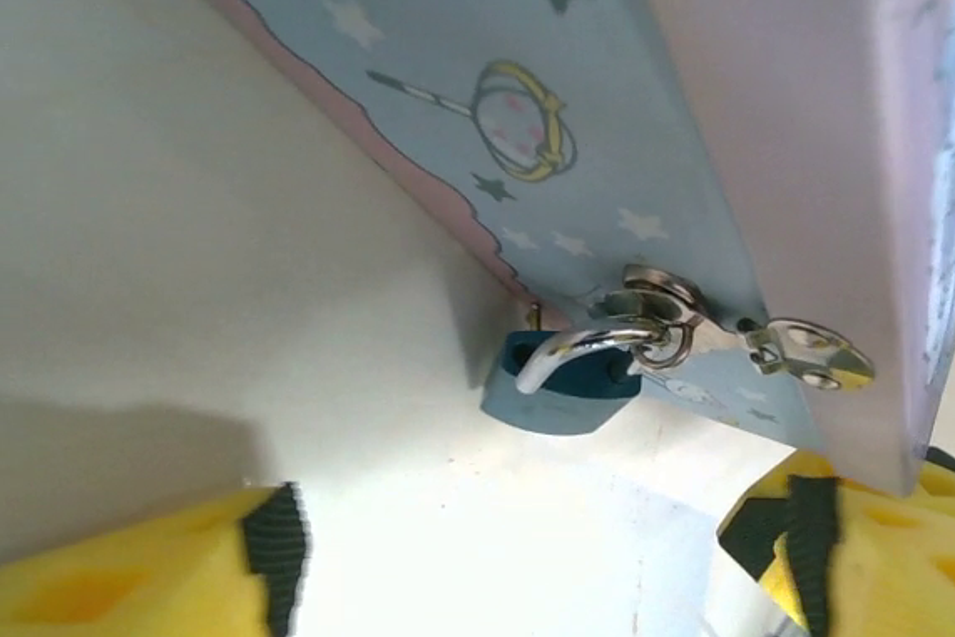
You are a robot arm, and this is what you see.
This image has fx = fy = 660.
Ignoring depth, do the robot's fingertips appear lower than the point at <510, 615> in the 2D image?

No.

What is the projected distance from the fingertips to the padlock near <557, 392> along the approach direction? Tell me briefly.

Around 22 mm forward.

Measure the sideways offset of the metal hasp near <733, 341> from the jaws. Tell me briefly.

28 mm to the right or so.

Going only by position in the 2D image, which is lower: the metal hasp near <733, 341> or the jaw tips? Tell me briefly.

The jaw tips are lower in the 2D image.

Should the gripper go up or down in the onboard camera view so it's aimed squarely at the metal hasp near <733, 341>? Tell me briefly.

Up, toward the metal hasp near <733, 341>.

